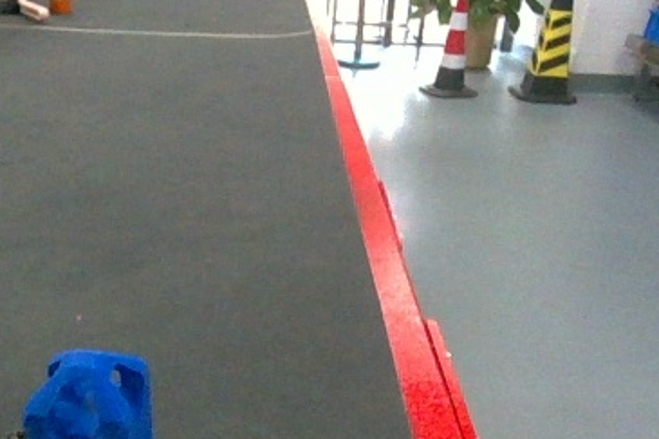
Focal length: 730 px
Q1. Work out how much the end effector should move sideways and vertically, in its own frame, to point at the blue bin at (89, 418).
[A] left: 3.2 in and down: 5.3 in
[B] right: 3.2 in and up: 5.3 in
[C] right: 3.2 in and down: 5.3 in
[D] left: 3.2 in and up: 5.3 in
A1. A

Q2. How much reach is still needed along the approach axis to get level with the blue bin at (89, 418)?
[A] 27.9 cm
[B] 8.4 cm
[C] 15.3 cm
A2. C

